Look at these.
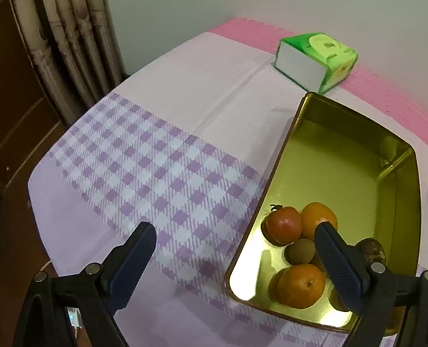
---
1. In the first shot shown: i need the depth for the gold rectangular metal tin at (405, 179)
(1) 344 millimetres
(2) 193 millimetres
(2) 193 millimetres
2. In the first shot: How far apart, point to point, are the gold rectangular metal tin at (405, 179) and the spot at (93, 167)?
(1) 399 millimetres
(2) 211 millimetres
(1) 399 millimetres
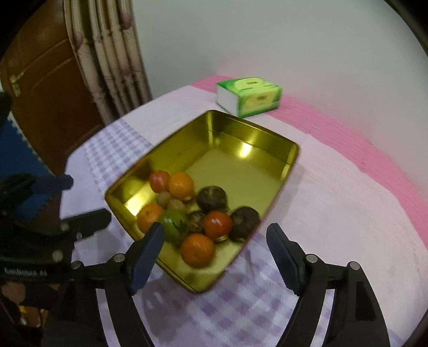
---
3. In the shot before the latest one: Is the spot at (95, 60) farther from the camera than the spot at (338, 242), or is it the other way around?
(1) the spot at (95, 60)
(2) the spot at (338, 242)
(1) the spot at (95, 60)
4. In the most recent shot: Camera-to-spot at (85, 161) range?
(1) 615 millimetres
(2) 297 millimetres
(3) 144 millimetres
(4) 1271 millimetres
(2) 297 millimetres
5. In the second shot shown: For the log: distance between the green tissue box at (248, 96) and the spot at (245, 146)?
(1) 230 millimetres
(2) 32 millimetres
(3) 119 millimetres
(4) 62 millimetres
(3) 119 millimetres
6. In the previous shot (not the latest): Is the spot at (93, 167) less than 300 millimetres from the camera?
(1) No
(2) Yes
(2) Yes
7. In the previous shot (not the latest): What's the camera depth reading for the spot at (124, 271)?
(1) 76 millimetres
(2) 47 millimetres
(1) 76 millimetres
